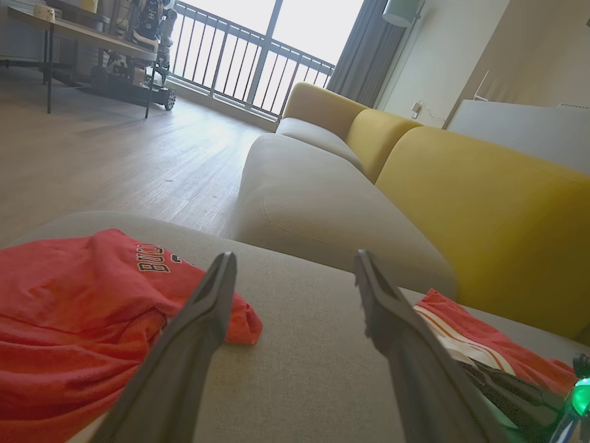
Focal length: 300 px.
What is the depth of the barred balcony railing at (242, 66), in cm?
298.8
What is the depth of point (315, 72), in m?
3.150
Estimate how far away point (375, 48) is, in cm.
294.8
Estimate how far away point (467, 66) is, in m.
1.658
